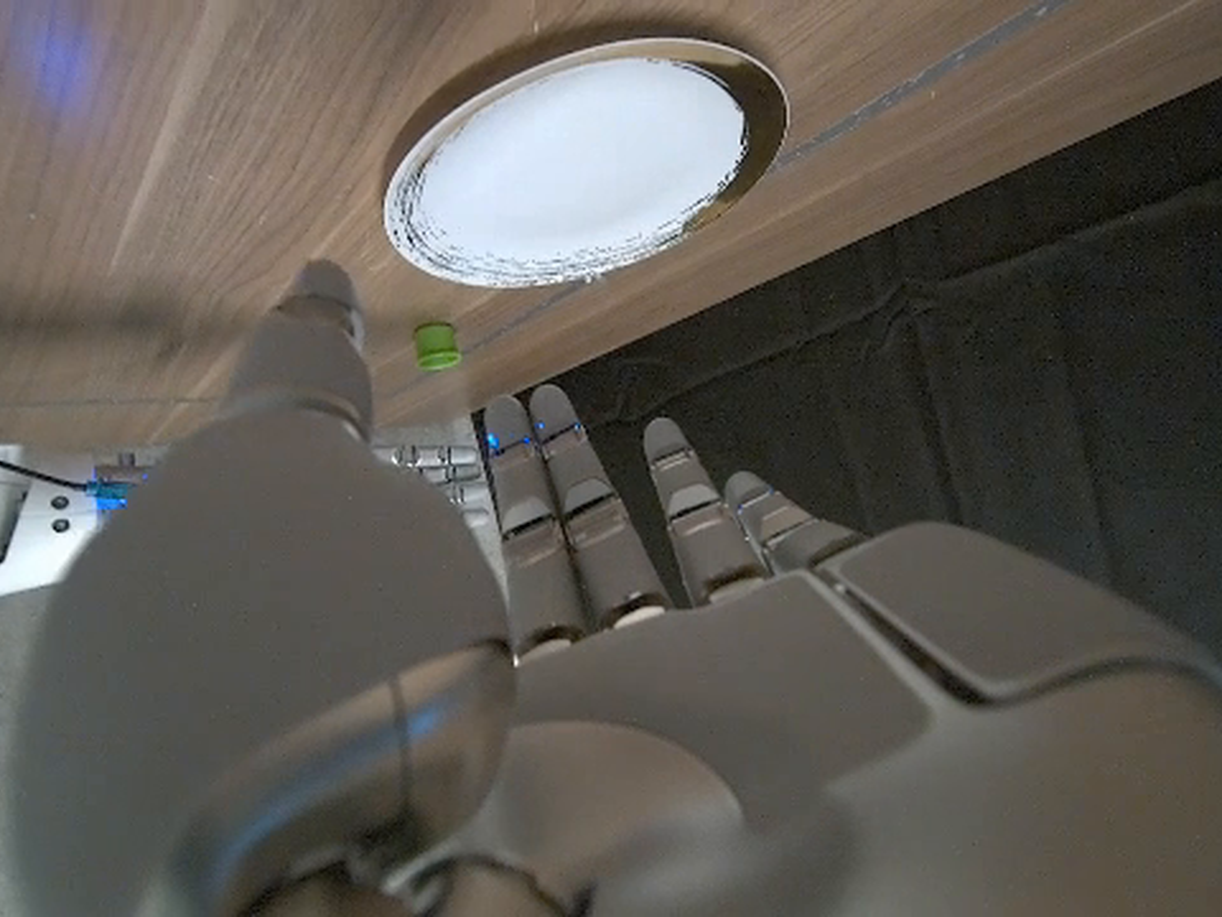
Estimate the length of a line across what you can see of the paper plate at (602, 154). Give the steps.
True size ≈ 24.7 cm
Edge pixels: (392, 238), (779, 89)
Size in the image = √((779 − 392)² + (238 − 89)²) = 415 px
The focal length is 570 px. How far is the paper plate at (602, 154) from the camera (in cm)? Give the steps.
Distance from the camera = focal length × true size / size in the image = 570 × 24.7 / 415 = 33.9 cm
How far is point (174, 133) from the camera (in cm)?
26.9
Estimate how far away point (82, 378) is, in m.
0.529
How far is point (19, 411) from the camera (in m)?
0.579
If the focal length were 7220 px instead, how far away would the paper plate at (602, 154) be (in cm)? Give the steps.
Distance from the camera = focal length × true size / size in the image = 7220 × 24.7 / 415 = 429.7 cm
